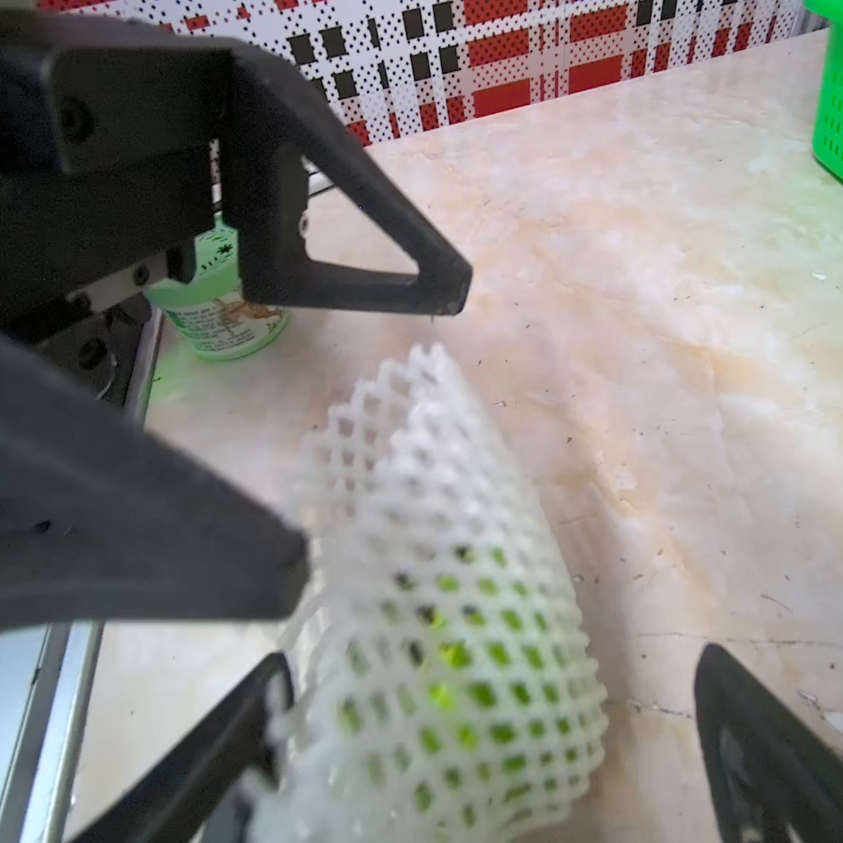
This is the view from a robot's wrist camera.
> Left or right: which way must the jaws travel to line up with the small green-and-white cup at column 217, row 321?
left
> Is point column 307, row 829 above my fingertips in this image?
no
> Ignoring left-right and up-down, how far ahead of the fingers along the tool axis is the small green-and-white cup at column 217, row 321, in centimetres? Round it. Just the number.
19
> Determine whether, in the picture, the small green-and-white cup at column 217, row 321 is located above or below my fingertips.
above
